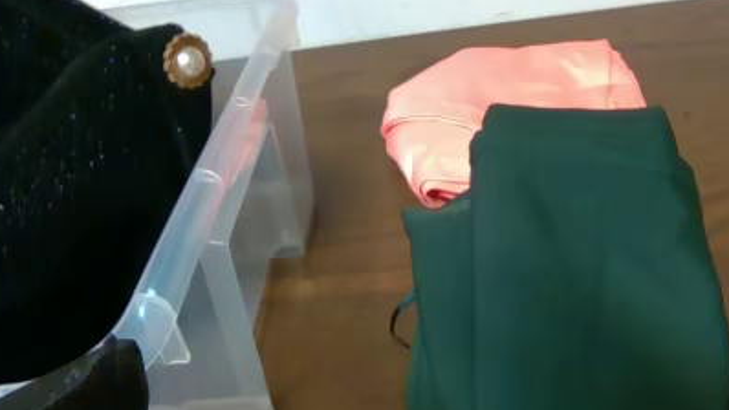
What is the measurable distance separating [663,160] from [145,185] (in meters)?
0.223

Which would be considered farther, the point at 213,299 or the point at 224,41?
the point at 224,41

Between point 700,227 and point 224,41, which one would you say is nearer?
point 700,227

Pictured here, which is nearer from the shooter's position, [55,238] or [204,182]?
[204,182]

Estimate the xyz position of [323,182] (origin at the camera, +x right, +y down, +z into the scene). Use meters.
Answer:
(-0.027, -0.016, 0.425)

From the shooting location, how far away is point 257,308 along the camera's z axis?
1.116ft

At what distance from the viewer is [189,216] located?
0.195 meters

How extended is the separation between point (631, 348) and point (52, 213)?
22.4cm

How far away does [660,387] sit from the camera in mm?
200

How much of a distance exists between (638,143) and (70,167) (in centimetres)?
23.3

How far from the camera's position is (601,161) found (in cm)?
23.9

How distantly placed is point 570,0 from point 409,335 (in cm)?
42.4

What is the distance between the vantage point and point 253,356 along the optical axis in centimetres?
27.0

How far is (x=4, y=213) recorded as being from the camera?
23.8 centimetres

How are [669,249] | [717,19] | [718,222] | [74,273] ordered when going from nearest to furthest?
[669,249] → [74,273] → [718,222] → [717,19]

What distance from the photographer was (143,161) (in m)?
0.264

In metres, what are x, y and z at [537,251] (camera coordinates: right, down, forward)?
(0.066, 0.018, 0.220)

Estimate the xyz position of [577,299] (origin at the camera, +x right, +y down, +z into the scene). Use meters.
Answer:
(0.079, 0.035, 0.212)

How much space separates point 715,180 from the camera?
350 millimetres

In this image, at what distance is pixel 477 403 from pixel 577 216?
0.083 metres

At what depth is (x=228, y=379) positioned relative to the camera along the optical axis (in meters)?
0.278

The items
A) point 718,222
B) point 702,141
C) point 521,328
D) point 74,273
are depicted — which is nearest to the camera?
point 521,328

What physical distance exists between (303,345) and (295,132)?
0.123 metres
